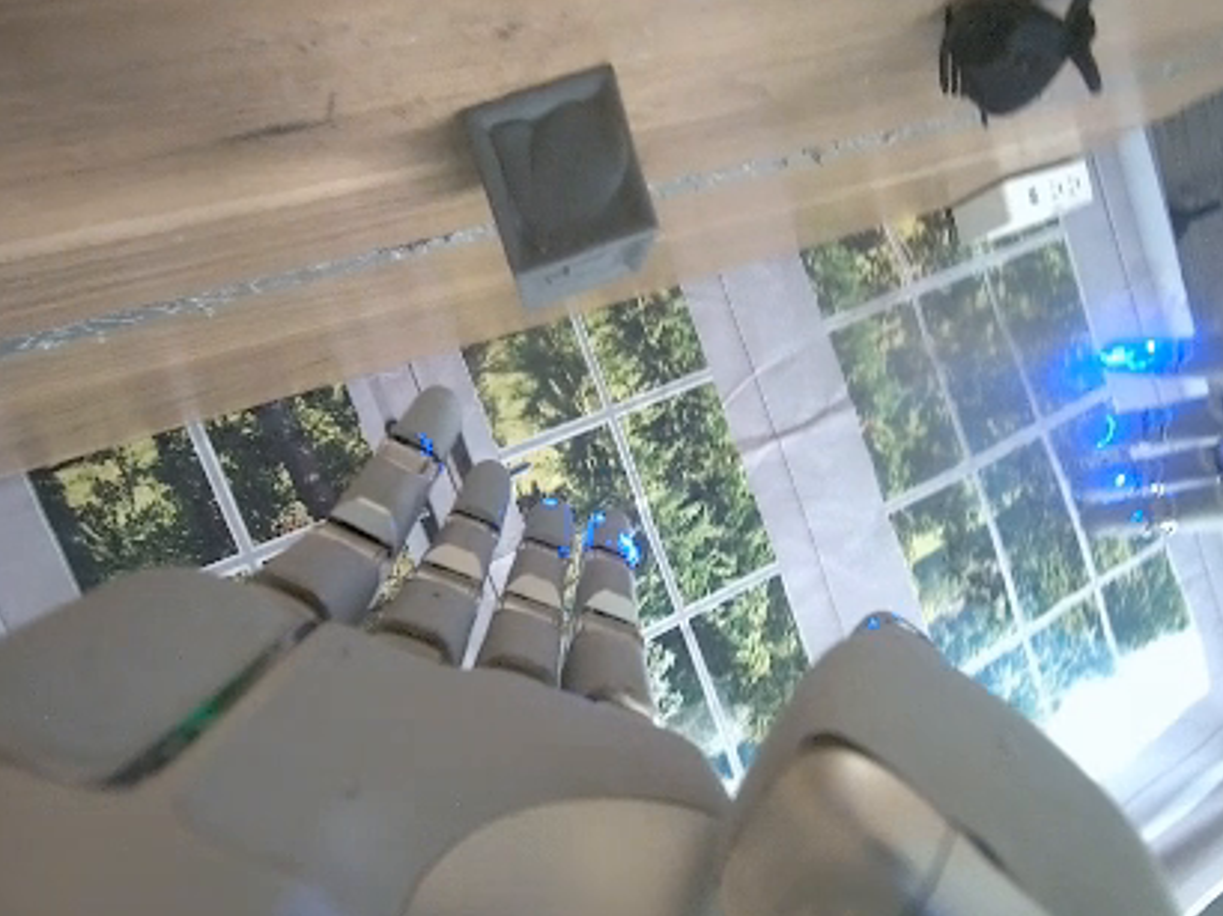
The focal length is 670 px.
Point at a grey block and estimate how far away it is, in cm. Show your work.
Position in the image: (556, 159)
Endpoints: (492, 212), (636, 164)
Size in pixels = √((636 - 492)² + (212 - 164)²) = 152 px
Physical size ≈ 5.1 cm
Distance from the camera = focal length · physical size / size in pixels = 670 · 5.1 / 152 = 22.5 cm
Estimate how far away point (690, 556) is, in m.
0.655
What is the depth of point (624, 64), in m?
0.229
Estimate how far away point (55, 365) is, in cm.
31.1
